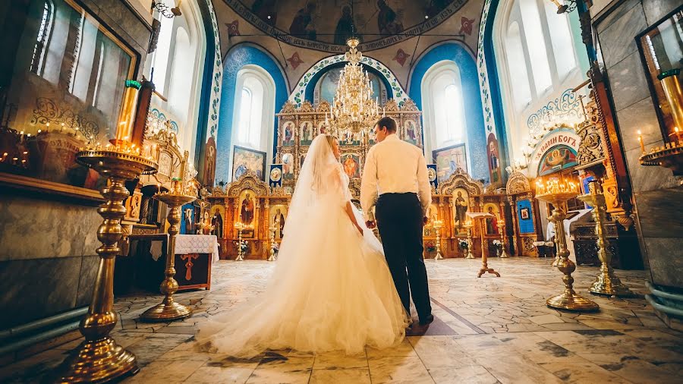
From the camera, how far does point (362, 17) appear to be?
14.4 metres

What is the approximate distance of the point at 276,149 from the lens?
13.2 metres

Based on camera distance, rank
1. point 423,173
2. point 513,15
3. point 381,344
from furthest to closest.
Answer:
point 513,15 → point 423,173 → point 381,344

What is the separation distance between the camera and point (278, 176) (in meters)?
12.5

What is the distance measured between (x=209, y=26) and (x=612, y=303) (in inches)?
517

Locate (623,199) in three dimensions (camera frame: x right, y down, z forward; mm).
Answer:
(3816, 108, 3834)

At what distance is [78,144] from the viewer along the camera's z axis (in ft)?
7.47

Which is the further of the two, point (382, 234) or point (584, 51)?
point (584, 51)

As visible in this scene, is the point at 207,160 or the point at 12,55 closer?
the point at 12,55

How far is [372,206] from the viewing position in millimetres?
2426

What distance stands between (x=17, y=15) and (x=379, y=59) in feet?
48.1

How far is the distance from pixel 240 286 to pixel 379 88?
43.1ft

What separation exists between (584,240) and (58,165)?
8884 mm

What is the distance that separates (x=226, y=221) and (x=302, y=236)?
876 cm

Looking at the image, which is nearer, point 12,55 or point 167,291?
point 12,55

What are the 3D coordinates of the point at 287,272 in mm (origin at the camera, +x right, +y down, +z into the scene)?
(-418, 623, 2182)

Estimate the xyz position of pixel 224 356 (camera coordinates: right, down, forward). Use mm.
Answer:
(-690, 966, 1666)

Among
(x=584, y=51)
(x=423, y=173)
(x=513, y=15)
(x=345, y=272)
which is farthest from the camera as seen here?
(x=513, y=15)

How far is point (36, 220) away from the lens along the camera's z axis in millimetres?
1921

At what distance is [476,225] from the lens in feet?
33.0

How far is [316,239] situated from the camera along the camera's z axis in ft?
7.26

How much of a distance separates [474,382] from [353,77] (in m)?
9.13

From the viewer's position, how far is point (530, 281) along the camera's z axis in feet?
14.0
